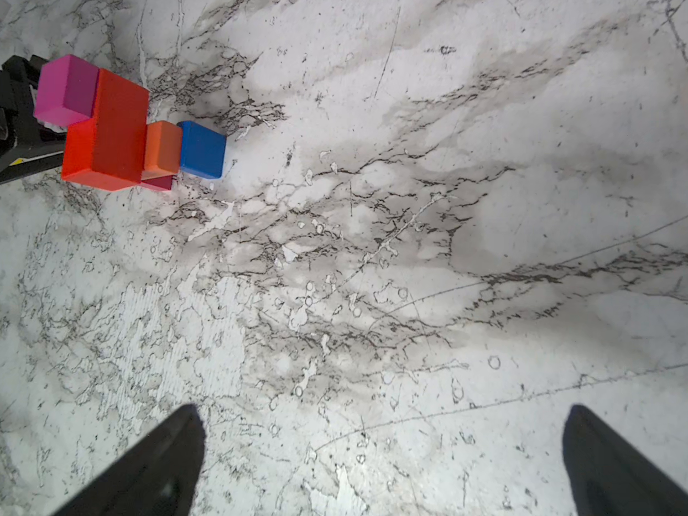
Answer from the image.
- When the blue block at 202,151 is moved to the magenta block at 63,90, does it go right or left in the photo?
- Left.
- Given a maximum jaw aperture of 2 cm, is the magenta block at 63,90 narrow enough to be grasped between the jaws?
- No.
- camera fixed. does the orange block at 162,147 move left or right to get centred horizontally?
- Right.
